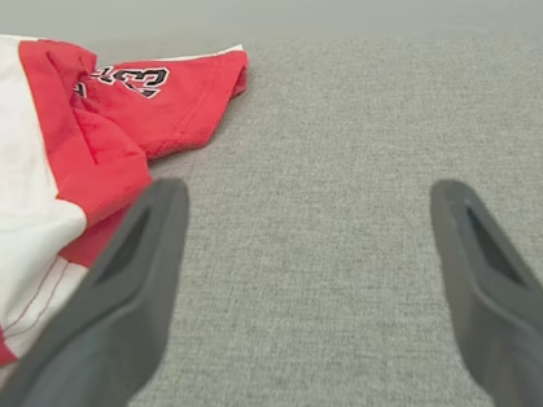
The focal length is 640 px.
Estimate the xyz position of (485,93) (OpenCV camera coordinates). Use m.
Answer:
(0.113, -0.057, 0.323)

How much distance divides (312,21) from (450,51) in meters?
0.392

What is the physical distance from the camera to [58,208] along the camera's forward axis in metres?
0.240

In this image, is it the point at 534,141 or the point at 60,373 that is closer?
the point at 60,373

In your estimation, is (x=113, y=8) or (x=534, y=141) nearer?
(x=534, y=141)

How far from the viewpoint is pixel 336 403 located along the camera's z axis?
0.649ft

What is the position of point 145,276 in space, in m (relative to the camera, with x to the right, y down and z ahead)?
(-0.016, 0.009, 0.083)

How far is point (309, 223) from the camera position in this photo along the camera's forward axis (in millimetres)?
260

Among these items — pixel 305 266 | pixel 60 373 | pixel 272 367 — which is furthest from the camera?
pixel 305 266

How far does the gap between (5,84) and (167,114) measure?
7.4 centimetres

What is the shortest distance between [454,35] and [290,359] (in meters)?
0.266

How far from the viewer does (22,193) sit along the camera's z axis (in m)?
0.268

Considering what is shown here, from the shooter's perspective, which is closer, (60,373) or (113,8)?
(60,373)

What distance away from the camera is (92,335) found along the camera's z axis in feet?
0.250

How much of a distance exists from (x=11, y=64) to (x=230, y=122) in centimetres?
10.7

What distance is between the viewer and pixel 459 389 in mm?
193

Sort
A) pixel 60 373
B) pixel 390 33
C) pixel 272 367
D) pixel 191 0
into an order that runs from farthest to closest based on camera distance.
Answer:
1. pixel 191 0
2. pixel 390 33
3. pixel 272 367
4. pixel 60 373

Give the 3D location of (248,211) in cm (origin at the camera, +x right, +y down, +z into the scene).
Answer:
(-1.0, 0.4, 27.2)

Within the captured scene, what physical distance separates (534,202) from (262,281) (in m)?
0.112

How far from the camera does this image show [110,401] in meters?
0.075

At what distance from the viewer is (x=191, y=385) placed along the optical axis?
8.36 inches

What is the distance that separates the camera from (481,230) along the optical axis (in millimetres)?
92
